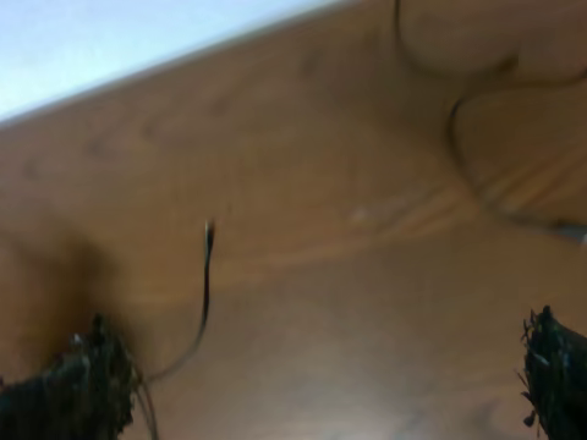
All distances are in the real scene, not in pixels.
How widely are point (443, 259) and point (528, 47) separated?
28.3 centimetres

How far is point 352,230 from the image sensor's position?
464 mm

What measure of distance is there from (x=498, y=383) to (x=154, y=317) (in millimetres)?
400

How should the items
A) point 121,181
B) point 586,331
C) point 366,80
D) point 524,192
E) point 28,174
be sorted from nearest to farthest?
1. point 586,331
2. point 524,192
3. point 366,80
4. point 121,181
5. point 28,174

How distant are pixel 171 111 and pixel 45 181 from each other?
0.22m

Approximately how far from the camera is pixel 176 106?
58.0 centimetres

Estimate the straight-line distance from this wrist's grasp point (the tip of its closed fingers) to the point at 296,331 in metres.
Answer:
0.37

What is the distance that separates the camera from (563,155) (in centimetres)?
41.8

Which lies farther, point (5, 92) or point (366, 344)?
point (5, 92)

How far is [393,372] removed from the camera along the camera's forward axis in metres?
0.41

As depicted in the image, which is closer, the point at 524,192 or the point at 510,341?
the point at 510,341

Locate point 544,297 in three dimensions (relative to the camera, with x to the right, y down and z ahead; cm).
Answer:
(25.9, 8.0, 39.0)

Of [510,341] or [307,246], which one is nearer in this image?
[510,341]

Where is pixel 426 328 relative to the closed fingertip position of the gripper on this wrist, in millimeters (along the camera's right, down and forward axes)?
(136, 81, 321)

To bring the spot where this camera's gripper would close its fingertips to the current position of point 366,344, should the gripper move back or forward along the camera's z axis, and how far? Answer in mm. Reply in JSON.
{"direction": "forward", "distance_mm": 334}

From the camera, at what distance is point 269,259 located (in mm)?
484

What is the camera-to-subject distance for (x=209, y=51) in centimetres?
58.8

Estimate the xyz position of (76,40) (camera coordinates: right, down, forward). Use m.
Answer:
(-0.280, -0.233, 0.529)

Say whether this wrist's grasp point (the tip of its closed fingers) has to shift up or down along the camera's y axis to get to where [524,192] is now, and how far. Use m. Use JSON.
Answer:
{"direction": "up", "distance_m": 0.065}

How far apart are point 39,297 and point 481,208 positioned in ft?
1.91

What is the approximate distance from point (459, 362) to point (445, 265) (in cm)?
10.1

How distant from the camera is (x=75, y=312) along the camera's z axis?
0.54 m

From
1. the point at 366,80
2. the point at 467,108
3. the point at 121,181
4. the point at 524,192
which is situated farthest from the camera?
the point at 121,181

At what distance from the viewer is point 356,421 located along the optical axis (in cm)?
41.3

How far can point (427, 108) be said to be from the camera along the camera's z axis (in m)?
0.48

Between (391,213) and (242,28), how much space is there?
1.108 ft

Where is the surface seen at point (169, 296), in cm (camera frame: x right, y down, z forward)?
(-15.4, 9.6, 50.9)
